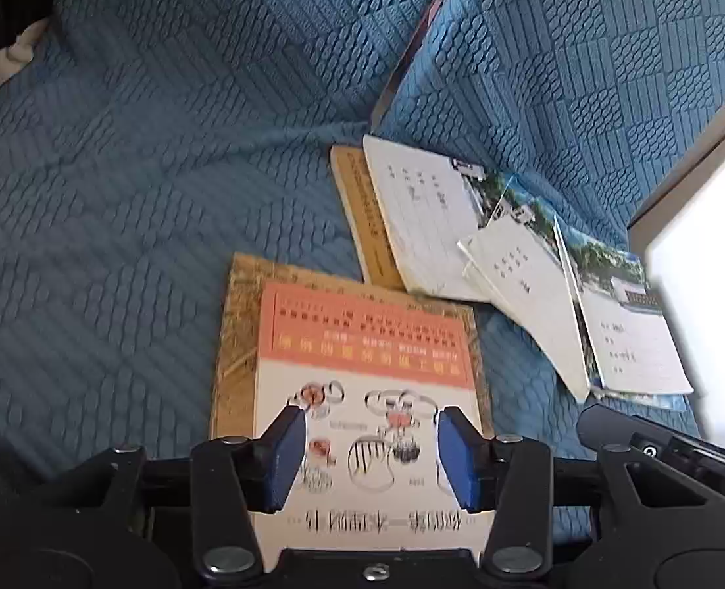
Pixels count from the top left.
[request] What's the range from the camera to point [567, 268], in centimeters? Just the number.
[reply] 48
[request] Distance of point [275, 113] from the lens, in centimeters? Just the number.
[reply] 45
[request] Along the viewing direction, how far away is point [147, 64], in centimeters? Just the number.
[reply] 40
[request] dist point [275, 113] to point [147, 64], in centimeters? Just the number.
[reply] 14
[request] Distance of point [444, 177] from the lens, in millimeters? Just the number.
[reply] 480
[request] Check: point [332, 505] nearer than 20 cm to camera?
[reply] no
